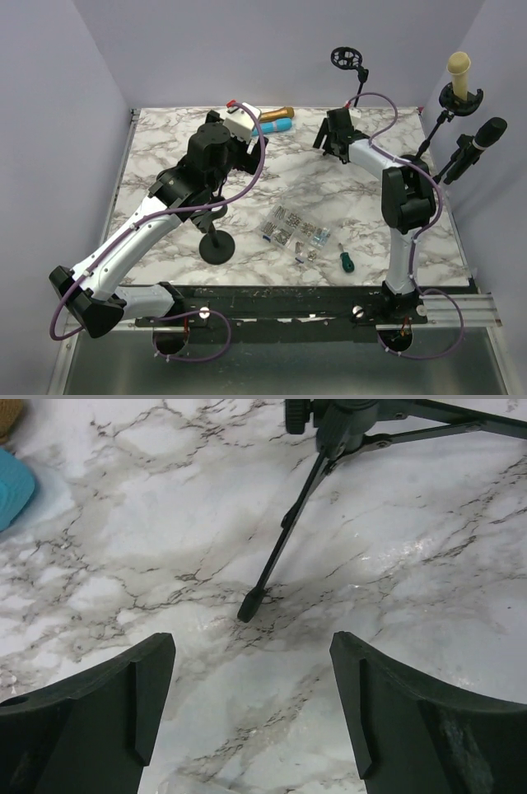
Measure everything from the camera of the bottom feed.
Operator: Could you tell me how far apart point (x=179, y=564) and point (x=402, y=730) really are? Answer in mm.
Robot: approximately 170 millimetres
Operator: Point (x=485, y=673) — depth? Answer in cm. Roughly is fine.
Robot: approximately 18 centimetres
